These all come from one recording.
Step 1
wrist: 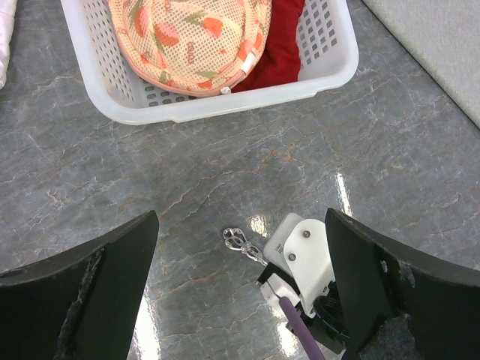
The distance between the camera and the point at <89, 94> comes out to 0.236 metres.
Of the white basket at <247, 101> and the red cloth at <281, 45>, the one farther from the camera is the red cloth.
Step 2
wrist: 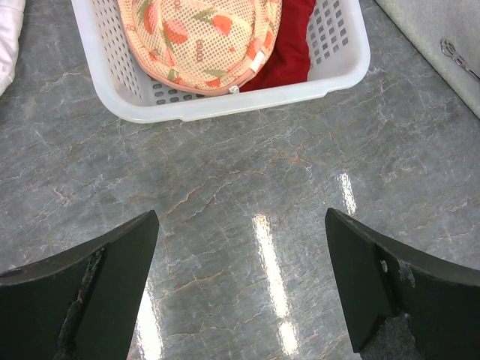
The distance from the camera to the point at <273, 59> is 0.345 metres.
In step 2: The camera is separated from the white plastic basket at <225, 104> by 0.257 metres.
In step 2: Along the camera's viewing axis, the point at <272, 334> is 0.356 metres out.
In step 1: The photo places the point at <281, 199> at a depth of 0.379 metres.
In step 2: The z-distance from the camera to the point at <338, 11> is 0.311 metres.
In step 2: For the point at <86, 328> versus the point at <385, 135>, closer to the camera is the point at <86, 328>.
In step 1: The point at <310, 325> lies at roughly 0.233 metres from the camera.
